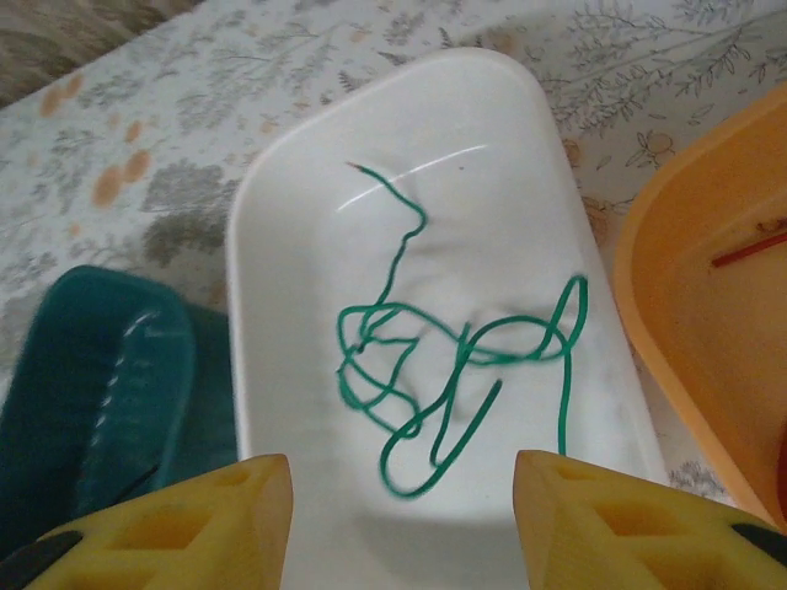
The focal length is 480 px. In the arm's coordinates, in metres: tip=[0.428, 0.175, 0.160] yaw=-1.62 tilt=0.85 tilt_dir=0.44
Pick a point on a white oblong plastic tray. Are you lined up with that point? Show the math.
White oblong plastic tray: pixel (295, 184)
Going straight down, the gripper lands at: (548, 451)
Offset right in the image ≈ -0.111 m
Offset up in the image ≈ 0.139 m
Image right, in the arm's axes = (cos(yaw), sin(yaw)) = (cos(-1.62), sin(-1.62)) = (-0.049, -0.999)
Image up, in the arm's axes = (-sin(yaw), cos(yaw)) = (0.999, -0.049)
Move = offset right × image right + offset up × image up = -0.111 × (-0.049, -0.999) + 0.139 × (0.999, -0.049) = (0.144, 0.104) m
New position = tip + move = (0.428, 0.175) + (0.144, 0.104) = (0.572, 0.279) m
Distance to move = √(0.144² + 0.104²) = 0.178 m
Lined up (within 0.02 m)? 0.178 ≥ 0.02, so no
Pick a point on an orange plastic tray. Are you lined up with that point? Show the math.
Orange plastic tray: pixel (689, 344)
Going straight down, the gripper lands at: (548, 451)
Offset right in the image ≈ 0.061 m
Offset up in the image ≈ 0.041 m
Image right, in the arm's axes = (cos(yaw), sin(yaw)) = (cos(-1.62), sin(-1.62)) = (-0.049, -0.999)
Image up, in the arm's axes = (-sin(yaw), cos(yaw)) = (0.999, -0.049)
Move = offset right × image right + offset up × image up = 0.061 × (-0.049, -0.999) + 0.041 × (0.999, -0.049) = (0.038, -0.063) m
New position = tip + move = (0.428, 0.175) + (0.038, -0.063) = (0.466, 0.112) m
Distance to move = √(0.038² + (-0.063)²) = 0.074 m
Lined up (within 0.02 m)? 0.074 ≥ 0.02, so no
